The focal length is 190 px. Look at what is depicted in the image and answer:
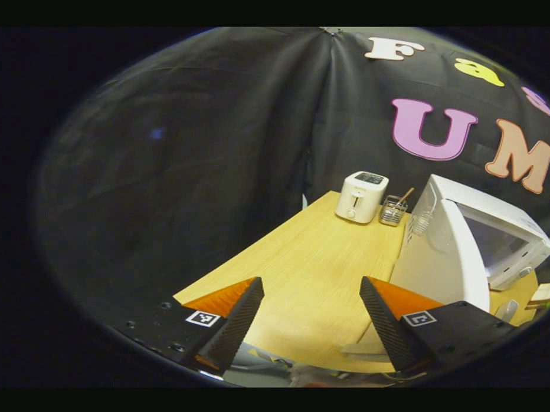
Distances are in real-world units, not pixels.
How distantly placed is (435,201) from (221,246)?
65.5cm

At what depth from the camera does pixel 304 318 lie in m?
0.27

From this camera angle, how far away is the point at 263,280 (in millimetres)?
349

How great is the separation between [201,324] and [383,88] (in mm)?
820

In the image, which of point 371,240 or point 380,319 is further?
point 371,240

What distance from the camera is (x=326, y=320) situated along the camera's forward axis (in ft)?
0.85

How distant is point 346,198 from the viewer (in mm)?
534

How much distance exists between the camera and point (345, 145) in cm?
67.5

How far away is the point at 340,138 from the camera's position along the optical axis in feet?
2.20

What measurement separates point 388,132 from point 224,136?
22.16 inches

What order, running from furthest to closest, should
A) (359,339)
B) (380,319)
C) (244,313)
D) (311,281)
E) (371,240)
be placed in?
(371,240)
(311,281)
(359,339)
(244,313)
(380,319)

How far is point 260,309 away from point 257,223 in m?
0.48

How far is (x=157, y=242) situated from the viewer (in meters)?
0.44

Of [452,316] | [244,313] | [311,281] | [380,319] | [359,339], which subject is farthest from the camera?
[311,281]

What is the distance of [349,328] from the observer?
23.9cm

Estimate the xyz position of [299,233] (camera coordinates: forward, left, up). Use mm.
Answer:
(503, -65, -84)

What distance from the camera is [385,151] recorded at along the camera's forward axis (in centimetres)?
59.4

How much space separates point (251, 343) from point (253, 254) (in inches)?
9.02

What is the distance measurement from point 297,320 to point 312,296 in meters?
0.07

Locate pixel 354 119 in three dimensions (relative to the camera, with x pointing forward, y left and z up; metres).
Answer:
(0.606, -0.288, 0.382)

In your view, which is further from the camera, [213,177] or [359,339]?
[213,177]

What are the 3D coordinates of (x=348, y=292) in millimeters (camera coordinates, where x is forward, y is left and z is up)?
(316, -138, -197)

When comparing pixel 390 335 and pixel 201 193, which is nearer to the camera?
pixel 390 335
